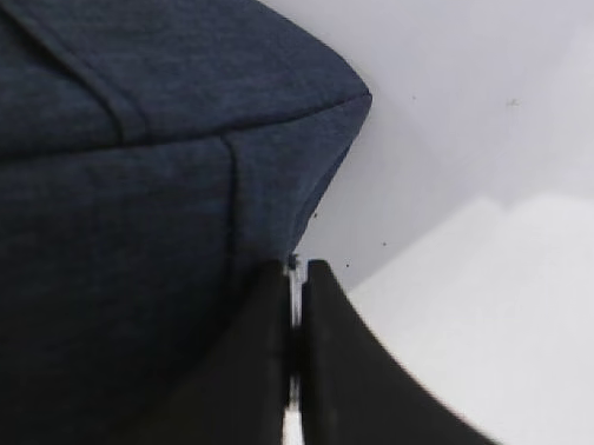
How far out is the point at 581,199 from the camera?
15.6cm

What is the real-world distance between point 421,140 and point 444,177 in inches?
0.51

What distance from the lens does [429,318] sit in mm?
175

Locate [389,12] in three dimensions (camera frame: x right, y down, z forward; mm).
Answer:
(28, -64, 171)

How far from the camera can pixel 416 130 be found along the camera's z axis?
17.2 centimetres

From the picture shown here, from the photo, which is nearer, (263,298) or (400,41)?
(263,298)

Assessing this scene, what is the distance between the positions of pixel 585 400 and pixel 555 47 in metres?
0.095

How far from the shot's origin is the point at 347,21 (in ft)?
0.579

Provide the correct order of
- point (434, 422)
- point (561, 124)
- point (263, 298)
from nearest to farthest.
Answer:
point (434, 422), point (263, 298), point (561, 124)

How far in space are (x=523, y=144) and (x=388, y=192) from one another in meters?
0.041

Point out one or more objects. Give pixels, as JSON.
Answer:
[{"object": "lunch bag", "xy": [72, 154]}]

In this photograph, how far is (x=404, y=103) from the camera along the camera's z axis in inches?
6.78

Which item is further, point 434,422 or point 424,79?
point 424,79

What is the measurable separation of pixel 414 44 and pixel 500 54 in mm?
25

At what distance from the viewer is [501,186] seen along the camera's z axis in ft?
0.536

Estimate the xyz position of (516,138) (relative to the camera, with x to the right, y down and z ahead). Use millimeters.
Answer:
(61, -24, 161)

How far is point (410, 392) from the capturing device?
76 millimetres

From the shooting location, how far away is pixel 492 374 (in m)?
0.170
